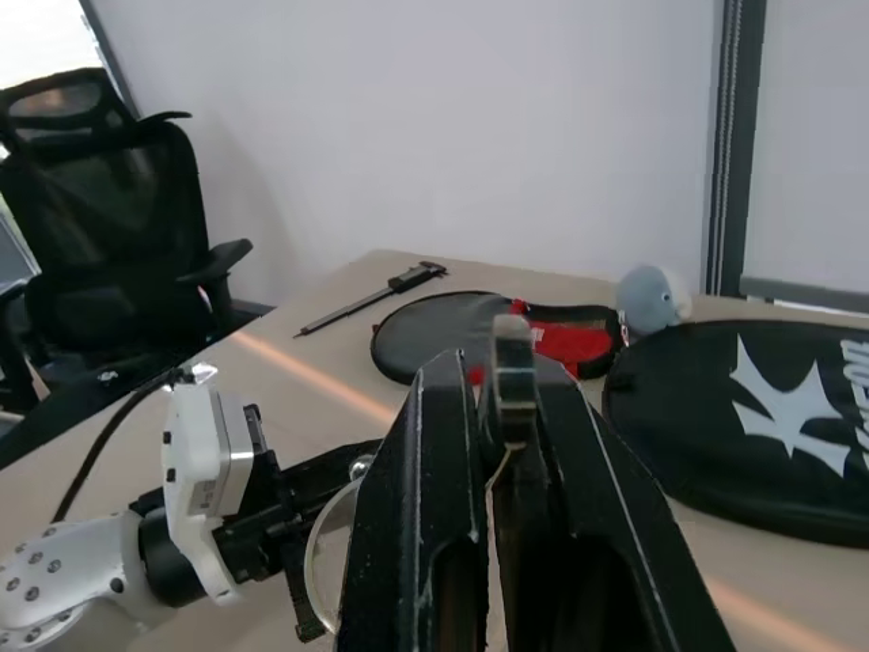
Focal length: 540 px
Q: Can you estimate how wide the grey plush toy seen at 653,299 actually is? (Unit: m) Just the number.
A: 0.062
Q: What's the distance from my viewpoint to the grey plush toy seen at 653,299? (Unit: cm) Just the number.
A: 50.3
